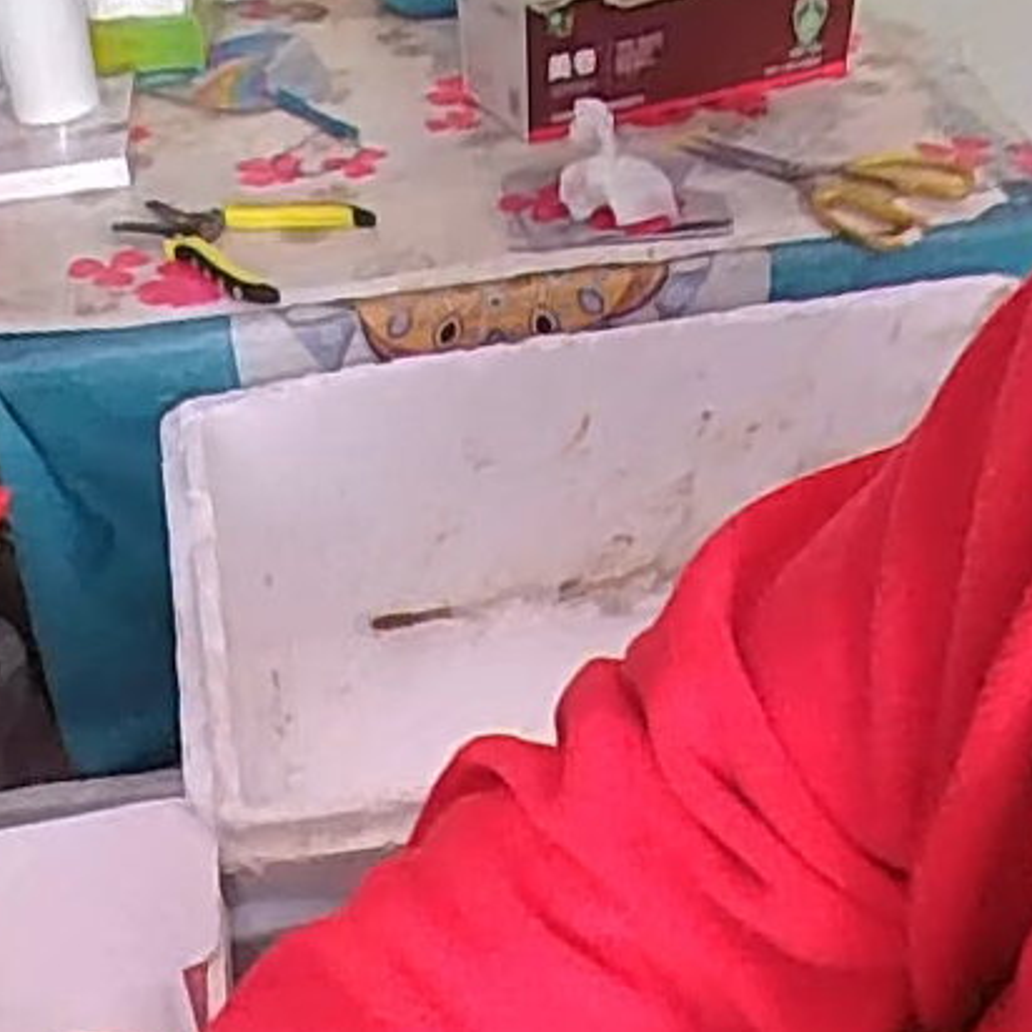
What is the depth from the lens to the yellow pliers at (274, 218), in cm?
90.6
